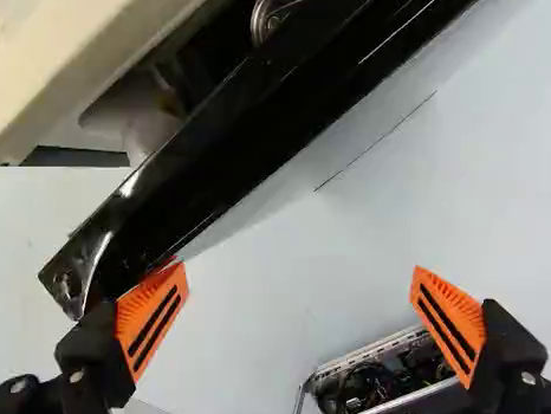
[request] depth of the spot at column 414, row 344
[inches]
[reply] Roughly 31.3 in.
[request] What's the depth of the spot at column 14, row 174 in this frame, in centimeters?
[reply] Roughly 117.7 cm.
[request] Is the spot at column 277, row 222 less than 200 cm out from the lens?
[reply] Yes.
